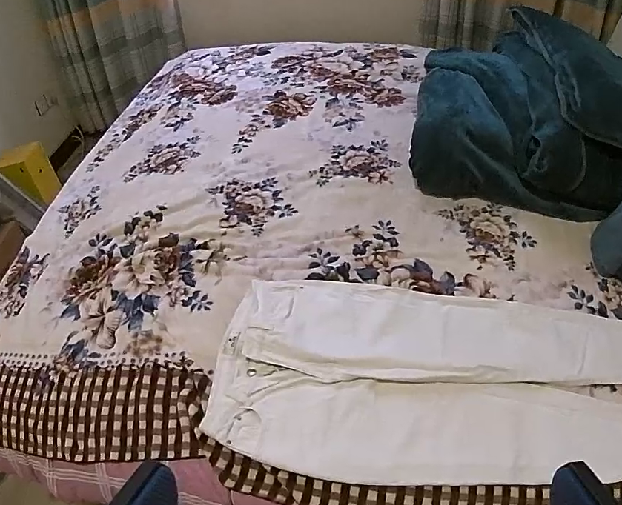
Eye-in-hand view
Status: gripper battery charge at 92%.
How far does the teal blanket @ 551,125 sit from point 66,168 (centimetres)? Round it. Spell it out.

Two hundred forty-five centimetres

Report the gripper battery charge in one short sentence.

The gripper battery charge is at 92%.

What is the distance between the camera and point 66,168 (centimetres)? Round it. Spell it out.

Two hundred thirty-eight centimetres

Can you see whether point 487,260 or point 47,249 is farther from the camera?

Point 47,249

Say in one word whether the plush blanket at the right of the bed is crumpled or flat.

Crumpled

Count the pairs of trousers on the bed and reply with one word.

One

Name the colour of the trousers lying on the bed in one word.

White

